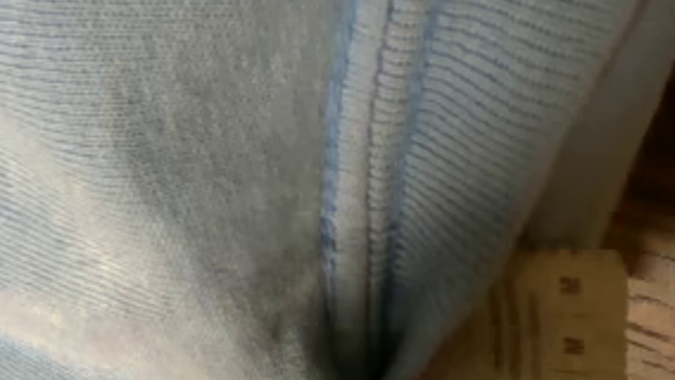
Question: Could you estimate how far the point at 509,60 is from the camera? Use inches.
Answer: Depth: 3.1 inches.

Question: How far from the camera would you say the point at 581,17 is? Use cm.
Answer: 7.5 centimeters or so.

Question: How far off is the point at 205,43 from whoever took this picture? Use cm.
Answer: The point at 205,43 sits about 9.2 centimeters away.

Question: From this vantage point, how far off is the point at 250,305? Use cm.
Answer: 10.8 centimeters from the camera.

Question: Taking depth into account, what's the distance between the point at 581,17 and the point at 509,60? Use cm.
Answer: They're about 0.8 centimeters apart.

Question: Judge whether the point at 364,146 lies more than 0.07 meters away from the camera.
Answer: yep

